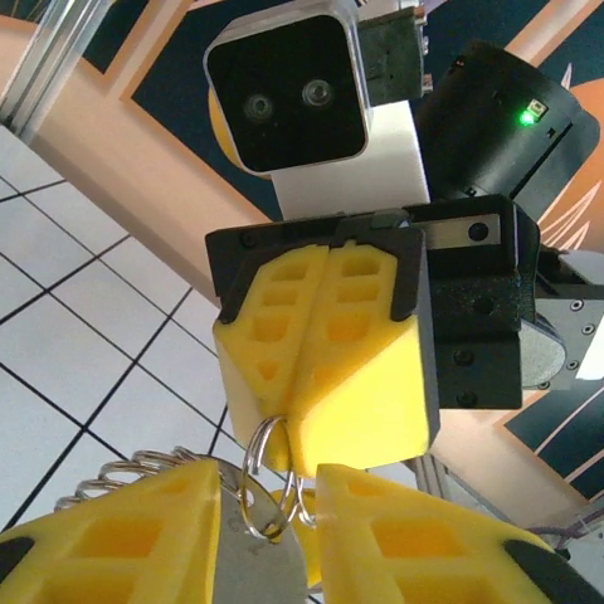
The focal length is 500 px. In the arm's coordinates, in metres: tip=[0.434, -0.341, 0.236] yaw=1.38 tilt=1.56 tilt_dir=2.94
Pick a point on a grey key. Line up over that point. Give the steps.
Grey key: at (257, 568)
Going straight down, the gripper lands at: (242, 508)
Error right in the picture: about 0.010 m
Error up in the picture: about -0.005 m
Picture right, in the arm's axes = (cos(yaw), sin(yaw)) = (cos(1.38), sin(1.38)) = (0.190, 0.982)
Picture up, in the arm's axes = (-sin(yaw), cos(yaw)) = (-0.982, 0.190)
Move = error right * picture right + error up * picture up = 0.010 * (0.190, 0.982) + (-0.005) * (-0.982, 0.190) = (0.007, 0.009) m
New position = tip + move = (0.434, -0.341) + (0.007, 0.009) = (0.441, -0.332) m
Length of the move = sqrt(0.007^2 + 0.009^2) = 0.011 m
Already lined up (within 0.02 m)? 0.011 < 0.02, so yes
